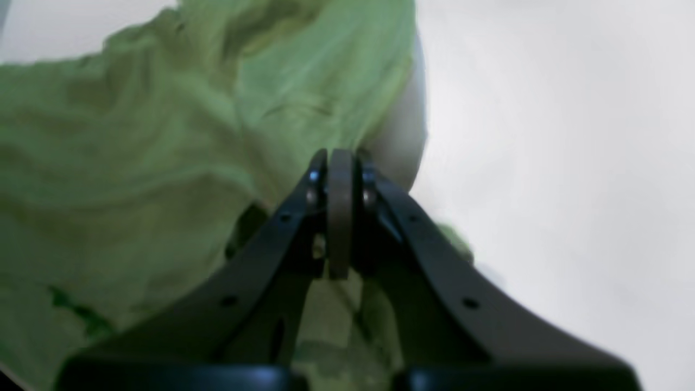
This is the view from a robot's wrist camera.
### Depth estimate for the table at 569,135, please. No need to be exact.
17 centimeters

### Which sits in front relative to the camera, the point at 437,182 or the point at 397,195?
the point at 397,195

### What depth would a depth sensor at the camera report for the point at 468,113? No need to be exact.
18 centimeters

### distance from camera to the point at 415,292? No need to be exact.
7 centimeters

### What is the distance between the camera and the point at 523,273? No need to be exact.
17 centimeters

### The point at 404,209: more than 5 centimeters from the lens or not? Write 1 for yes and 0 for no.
1

